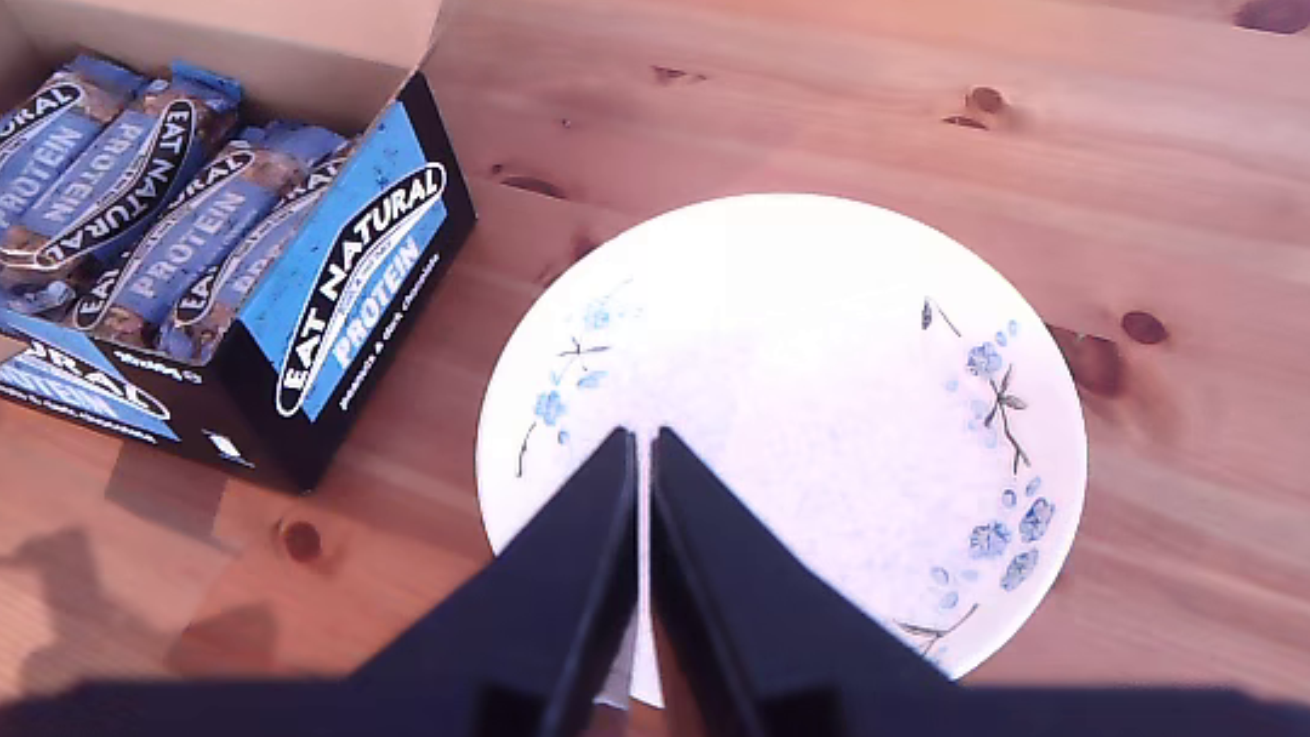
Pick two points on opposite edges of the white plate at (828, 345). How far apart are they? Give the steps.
Real span: about 19.1 cm
Edges: (479, 472), (1080, 413)
Span in the image = sqrt((1080 - 479)^2 + (472 - 413)^2) = 604 px
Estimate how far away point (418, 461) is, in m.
0.41
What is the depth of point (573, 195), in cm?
48.6
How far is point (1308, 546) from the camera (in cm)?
34.1
